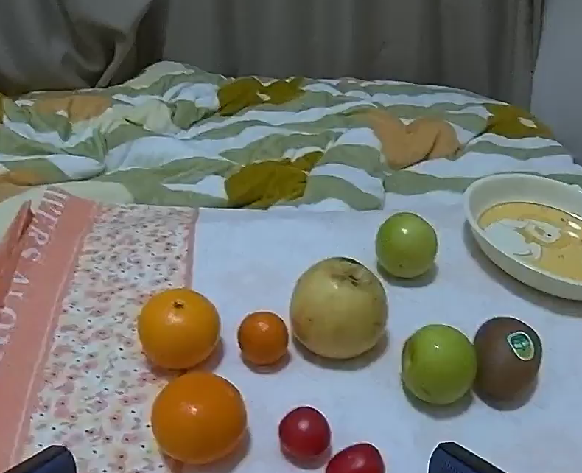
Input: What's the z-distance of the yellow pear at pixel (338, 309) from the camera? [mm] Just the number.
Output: 364
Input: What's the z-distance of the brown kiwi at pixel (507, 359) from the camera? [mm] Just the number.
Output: 346
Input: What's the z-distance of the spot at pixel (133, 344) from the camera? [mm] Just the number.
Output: 398
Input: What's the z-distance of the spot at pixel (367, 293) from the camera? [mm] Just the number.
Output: 371
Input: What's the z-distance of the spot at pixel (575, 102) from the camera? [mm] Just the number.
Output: 1312
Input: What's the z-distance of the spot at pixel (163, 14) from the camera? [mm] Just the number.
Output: 1445
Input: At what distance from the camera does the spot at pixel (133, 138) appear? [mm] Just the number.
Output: 1065
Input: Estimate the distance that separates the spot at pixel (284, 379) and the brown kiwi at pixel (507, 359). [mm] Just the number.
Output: 156
